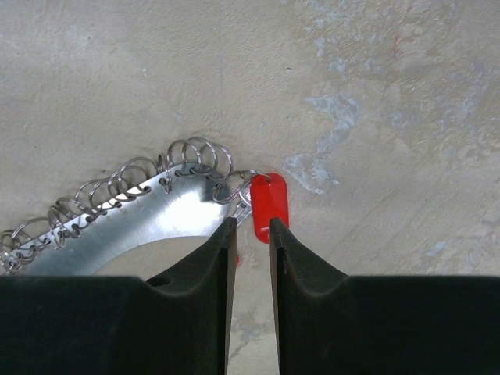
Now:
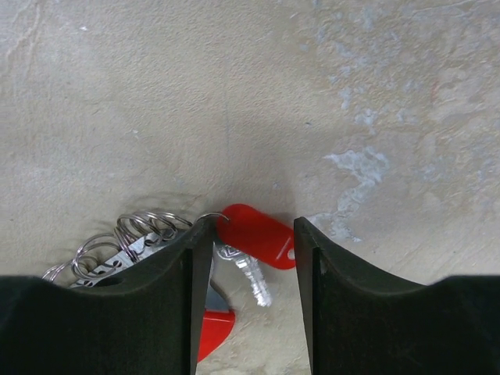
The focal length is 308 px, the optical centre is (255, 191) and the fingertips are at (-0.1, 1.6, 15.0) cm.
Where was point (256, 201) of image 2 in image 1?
[245, 139]
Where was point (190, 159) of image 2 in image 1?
[189, 97]
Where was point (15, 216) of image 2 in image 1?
[38, 144]
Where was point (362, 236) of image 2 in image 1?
[340, 178]
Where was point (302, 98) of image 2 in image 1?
[284, 45]
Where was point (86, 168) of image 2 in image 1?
[101, 101]
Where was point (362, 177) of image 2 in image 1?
[337, 121]
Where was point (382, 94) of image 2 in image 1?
[351, 45]
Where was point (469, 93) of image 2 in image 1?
[426, 47]
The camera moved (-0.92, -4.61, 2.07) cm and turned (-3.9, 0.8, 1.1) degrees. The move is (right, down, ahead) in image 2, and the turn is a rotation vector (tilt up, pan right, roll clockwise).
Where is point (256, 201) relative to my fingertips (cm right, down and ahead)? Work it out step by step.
Match in image 1: (245, 139)
Lens distortion: small
Corrected for the turn = (245, 139) rotated by (3.9, -0.8, -1.1) degrees = (239, 117)
Parallax in y = 117 − 201 = -84 px
Pixels from centre = 117 − 191 = -74 px
Depth = (focal length × move down − pixels from centre × move ahead) / parallax = (308 × (-4.61) − (-74) × 2.07) / (-84) = (-1419.88 − (-153.18)) / (-84) = -1266.7 / (-84) = 15.1 cm
Right of the camera = (x − centre x) × depth / focal length = (256 − 255) × 15.1 / 308 = 0.0 cm
Down from the camera = (y − centre y) × depth / focal length = (201 − 191) × 15.1 / 308 = 0.5 cm
From the fingertips = (right, down, depth) − fingertips = (0.0, 0.5, 15.1) − (-0.1, 1.6, 15.0) = (0.1, -1.1, 0.1) cm
Would the fingertips close on that exact spot? maybe
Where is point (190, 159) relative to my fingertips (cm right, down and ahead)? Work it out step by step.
Match in image 1: (189, 97)
Lens distortion: small
Corrected for the turn = (189, 97) rotated by (3.9, -0.8, -1.1) degrees = (181, 75)
Parallax in y = 75 − 159 = -84 px
Pixels from centre = 75 − 191 = -116 px
Depth = (focal length × move down − pixels from centre × move ahead) / parallax = (308 × (-4.61) − (-116) × 2.07) / (-84) = (-1419.88 − (-240.12)) / (-84) = -1179.76 / (-84) = 14.0 cm
Right of the camera = (x − centre x) × depth / focal length = (190 − 255) × 14.0 / 308 = -3.0 cm
Down from the camera = (y − centre y) × depth / focal length = (159 − 191) × 14.0 / 308 = -1.5 cm
From the fingertips = (right, down, depth) − fingertips = (-3.0, -1.5, 14.0) − (-0.1, 1.6, 15.0) = (-2.9, -3.1, -1.0) cm
Would the fingertips close on that exact spot? no
